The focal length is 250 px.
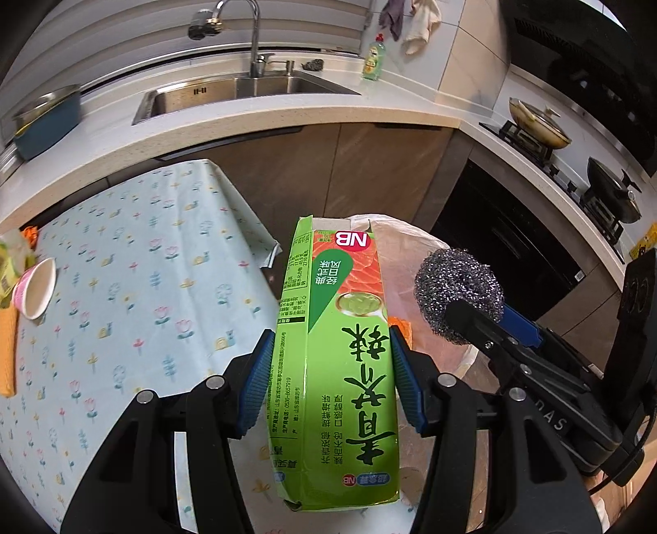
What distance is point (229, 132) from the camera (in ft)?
1.249

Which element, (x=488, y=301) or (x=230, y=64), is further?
(x=230, y=64)

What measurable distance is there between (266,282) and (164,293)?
10.8cm

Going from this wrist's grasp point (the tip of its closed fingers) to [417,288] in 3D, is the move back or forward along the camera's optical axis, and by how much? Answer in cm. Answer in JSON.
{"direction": "forward", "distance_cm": 3.6}

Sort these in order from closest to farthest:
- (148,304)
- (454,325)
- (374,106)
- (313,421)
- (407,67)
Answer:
(313,421), (454,325), (148,304), (374,106), (407,67)

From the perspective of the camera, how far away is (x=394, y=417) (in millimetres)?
87

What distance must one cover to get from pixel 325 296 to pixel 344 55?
1233 mm

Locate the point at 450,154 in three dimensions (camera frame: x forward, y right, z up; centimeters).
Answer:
(80.3, 45.4, 42.1)

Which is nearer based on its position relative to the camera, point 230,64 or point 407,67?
point 230,64

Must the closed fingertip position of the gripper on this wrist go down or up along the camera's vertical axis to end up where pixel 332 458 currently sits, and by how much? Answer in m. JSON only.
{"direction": "down", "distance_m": 0.039}

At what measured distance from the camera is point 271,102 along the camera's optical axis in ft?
1.385

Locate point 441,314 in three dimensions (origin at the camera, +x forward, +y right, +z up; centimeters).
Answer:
(14.9, 7.2, -3.0)

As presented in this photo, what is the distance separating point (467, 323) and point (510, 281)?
88.3cm

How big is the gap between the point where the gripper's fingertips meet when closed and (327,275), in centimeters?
3.0

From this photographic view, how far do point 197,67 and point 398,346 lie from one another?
3.318 feet

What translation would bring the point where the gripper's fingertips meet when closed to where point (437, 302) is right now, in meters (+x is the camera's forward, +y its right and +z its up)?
(0.021, 0.070, 0.012)

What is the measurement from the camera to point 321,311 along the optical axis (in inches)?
4.69

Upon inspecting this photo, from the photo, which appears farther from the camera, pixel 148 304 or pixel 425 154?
pixel 425 154

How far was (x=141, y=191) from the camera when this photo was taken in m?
0.304

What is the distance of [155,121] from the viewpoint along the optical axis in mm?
335

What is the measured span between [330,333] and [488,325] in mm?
88

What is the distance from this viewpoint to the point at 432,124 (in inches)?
25.30

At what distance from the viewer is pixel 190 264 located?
0.239 meters

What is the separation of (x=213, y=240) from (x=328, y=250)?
0.177 metres

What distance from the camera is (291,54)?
721mm

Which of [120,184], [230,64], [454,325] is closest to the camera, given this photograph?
[454,325]

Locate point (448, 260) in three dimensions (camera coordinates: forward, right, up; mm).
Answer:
(161, 82, 4)
